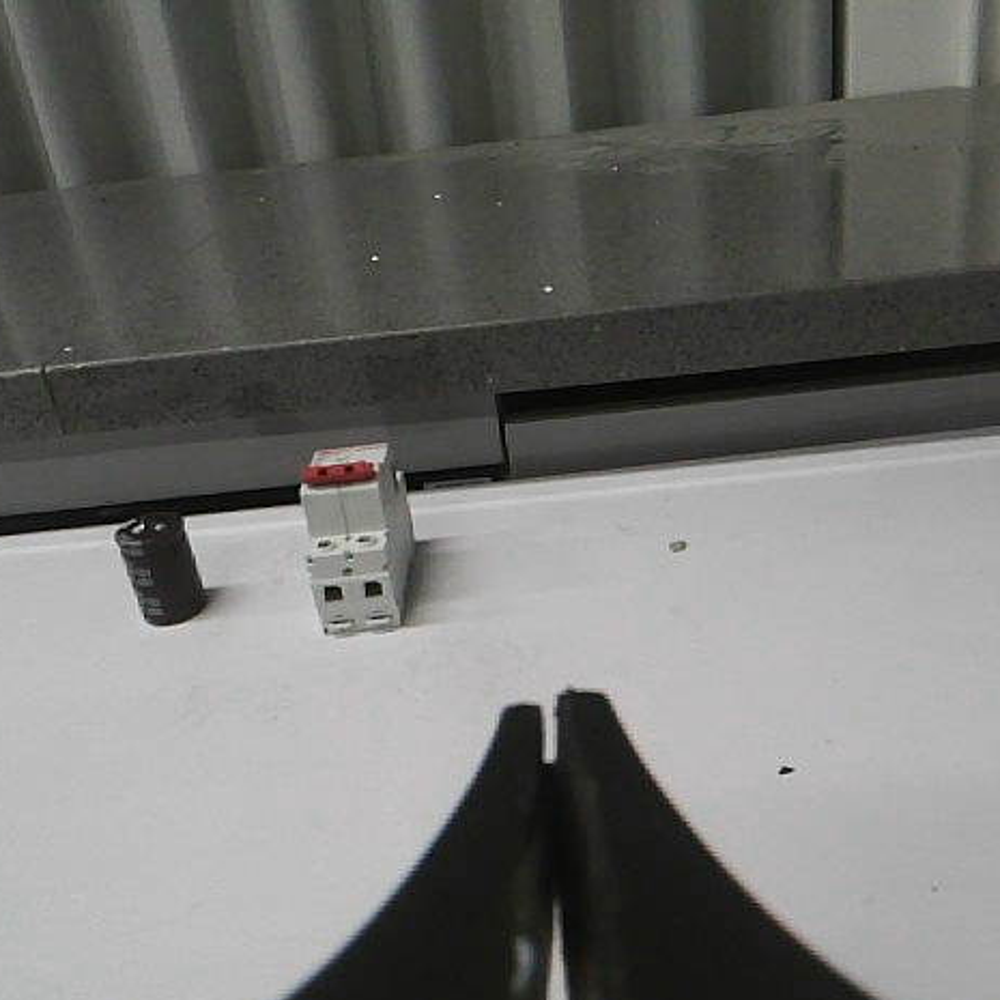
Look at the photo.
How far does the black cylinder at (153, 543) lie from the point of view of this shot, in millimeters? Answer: I'd estimate 481 mm.
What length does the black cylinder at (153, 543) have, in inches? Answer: Around 2.0 in, longest side.
